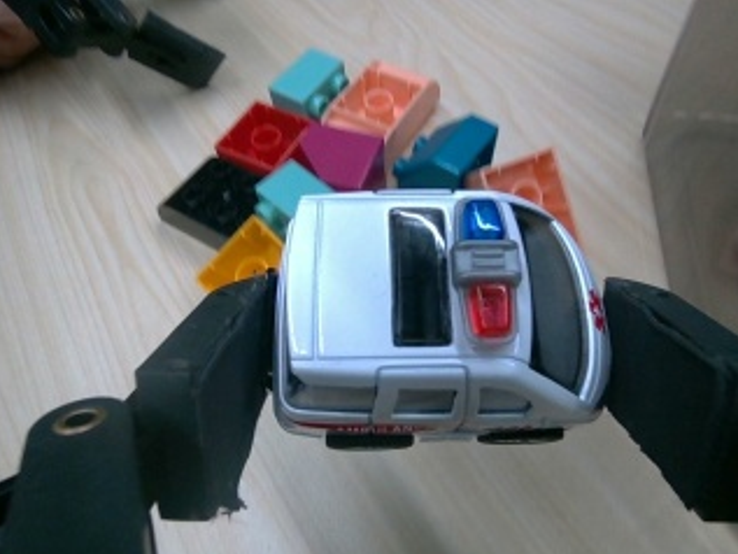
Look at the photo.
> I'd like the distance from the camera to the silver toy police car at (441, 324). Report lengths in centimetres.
8.0
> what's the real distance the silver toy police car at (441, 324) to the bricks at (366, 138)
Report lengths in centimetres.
13.7
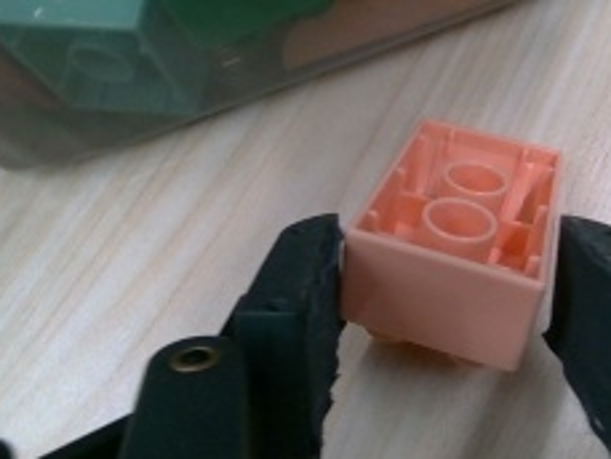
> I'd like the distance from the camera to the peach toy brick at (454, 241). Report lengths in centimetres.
8.4
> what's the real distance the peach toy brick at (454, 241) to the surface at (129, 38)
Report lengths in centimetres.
7.1
